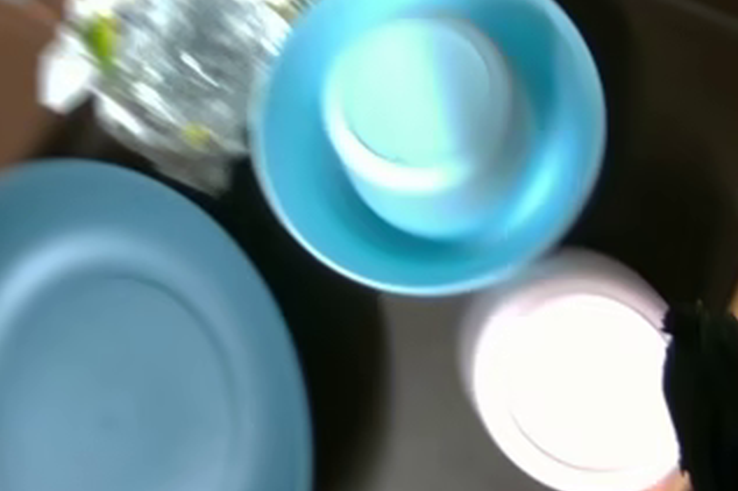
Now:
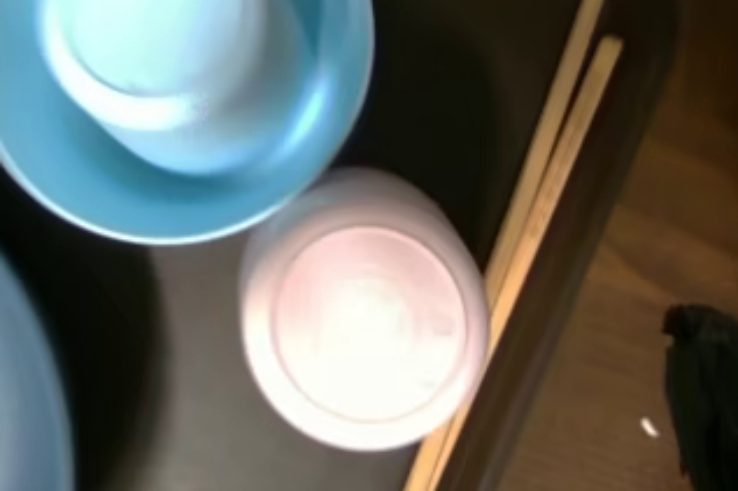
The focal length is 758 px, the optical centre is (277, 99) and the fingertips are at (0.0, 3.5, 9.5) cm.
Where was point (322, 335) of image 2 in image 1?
[545, 389]
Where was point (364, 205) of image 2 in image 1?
[589, 280]
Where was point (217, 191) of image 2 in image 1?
[449, 254]
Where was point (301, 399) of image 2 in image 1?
[525, 442]
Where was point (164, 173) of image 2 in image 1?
[403, 233]
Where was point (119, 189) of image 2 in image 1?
[364, 242]
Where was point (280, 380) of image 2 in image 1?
[507, 424]
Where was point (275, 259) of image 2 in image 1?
[501, 318]
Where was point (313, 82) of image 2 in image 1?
[542, 168]
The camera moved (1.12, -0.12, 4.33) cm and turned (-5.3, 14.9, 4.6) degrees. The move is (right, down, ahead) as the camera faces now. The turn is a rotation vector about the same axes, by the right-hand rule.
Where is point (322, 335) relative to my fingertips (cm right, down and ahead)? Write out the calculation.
Same point in image 1: (545, 389)
Lens distortion: small
With the camera's turn undone = (545, 389) rotated by (5.3, -14.9, -4.6) degrees = (351, 284)
Shift in y = 284 - 335 = -51 px
Pixels from centre = 284 - 99 = 185 px
Depth = (focal length × move down - pixels from centre × move ahead) / shift = (758 × (-0.12) - 185 × 4.33) / (-51) = (-90.96 - 801.05) / (-51) = -892.01 / (-51) = 17.5 cm
Right of the camera = (x - centre x) × depth / focal length = (322 - 277) × 17.5 / 758 = 1.0 cm
Down from the camera = (y - centre y) × depth / focal length = (335 - 99) × 17.5 / 758 = 5.4 cm
Offset = (right, down, depth) - fingertips = (1.0, 5.4, 17.5) - (0.0, 3.5, 9.5) = (1.0, 1.9, 8.0) cm
Between the fingers? no
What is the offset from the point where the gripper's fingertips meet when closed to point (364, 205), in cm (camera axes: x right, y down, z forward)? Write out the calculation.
Same point in image 1: (589, 280)
Lens distortion: small
With the camera's turn undone = (589, 280) rotated by (5.3, -14.9, -4.6) degrees = (383, 181)
Shift in y = 181 - 205 = -24 px
Pixels from centre = 181 - 99 = 82 px
Depth = (focal length × move down - pixels from centre × move ahead) / shift = (758 × (-0.12) - 82 × 4.33) / (-24) = (-90.96 - 355.06) / (-24) = -446.02 / (-24) = 18.6 cm
Right of the camera = (x - centre x) × depth / focal length = (364 - 277) × 18.6 / 758 = 2.1 cm
Down from the camera = (y - centre y) × depth / focal length = (205 - 99) × 18.6 / 758 = 2.6 cm
Offset = (right, down, depth) - fingertips = (2.1, 2.6, 18.6) - (0.0, 3.5, 9.5) = (2.1, -0.9, 9.1) cm
Between the fingers? no
